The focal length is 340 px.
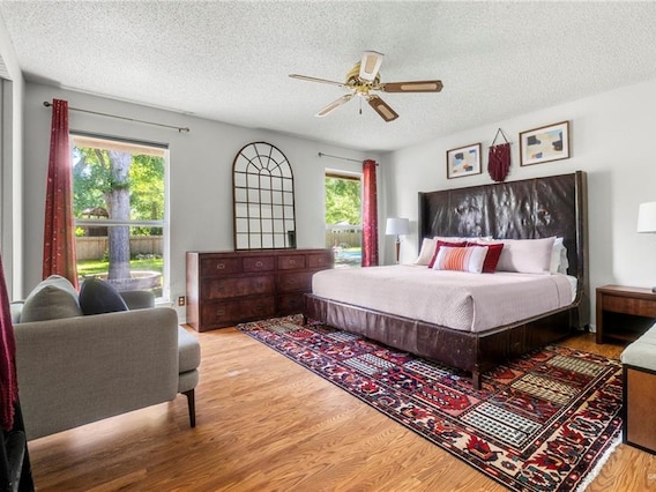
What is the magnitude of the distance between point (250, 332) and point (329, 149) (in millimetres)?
3083

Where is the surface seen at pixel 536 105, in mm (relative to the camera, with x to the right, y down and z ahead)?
(2333, -1566, 3647)

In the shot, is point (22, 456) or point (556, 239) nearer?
point (22, 456)

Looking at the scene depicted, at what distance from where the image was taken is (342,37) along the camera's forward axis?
2.41 meters

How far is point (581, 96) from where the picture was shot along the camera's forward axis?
3387mm

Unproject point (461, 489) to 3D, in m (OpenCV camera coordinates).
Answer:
(0.55, 0.99, 1.35)

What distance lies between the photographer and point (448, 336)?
7.65ft

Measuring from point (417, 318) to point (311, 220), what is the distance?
113 inches

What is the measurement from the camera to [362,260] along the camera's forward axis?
19.1 feet

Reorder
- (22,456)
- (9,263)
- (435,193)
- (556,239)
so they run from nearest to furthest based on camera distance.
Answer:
(22,456) < (9,263) < (556,239) < (435,193)

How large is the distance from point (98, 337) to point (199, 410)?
79cm

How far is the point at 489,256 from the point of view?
11.5 ft

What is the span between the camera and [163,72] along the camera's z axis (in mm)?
2999

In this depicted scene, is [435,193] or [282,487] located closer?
[282,487]

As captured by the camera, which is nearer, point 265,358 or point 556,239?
point 265,358

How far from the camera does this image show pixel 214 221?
432 cm

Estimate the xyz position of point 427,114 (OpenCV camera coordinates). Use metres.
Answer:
(1.20, -1.56, 3.96)

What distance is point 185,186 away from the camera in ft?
13.5

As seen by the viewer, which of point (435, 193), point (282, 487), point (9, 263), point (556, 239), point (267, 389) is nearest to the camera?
point (282, 487)

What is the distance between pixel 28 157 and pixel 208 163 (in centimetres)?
165

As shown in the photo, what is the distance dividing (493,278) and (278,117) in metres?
3.01

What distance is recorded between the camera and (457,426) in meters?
1.76

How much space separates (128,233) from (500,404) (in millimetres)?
3909
